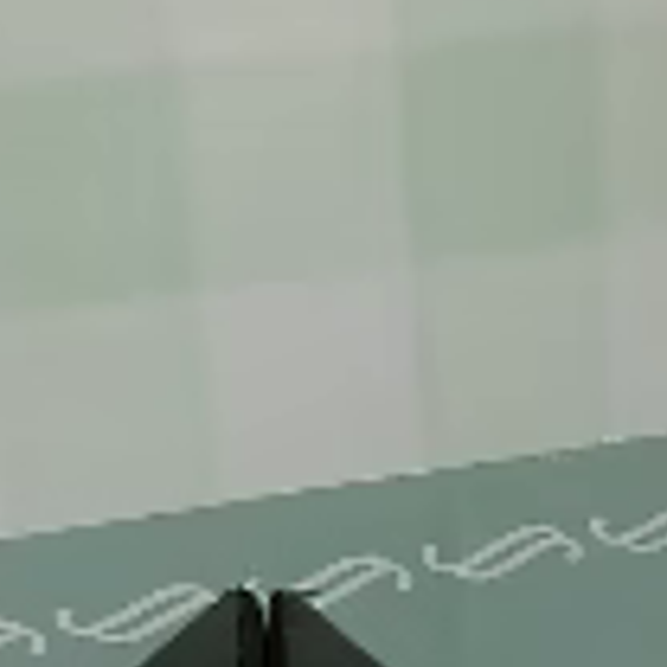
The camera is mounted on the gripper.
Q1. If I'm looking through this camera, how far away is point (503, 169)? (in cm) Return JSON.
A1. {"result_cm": 28.5}

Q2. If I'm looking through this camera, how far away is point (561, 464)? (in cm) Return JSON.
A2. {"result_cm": 29.7}

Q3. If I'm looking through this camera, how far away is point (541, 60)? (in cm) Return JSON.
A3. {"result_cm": 28.4}

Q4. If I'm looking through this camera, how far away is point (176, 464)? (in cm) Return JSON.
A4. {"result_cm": 27.7}

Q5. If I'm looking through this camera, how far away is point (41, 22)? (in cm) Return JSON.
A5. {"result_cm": 25.9}

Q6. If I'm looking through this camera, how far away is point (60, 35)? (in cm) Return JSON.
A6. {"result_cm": 26.1}

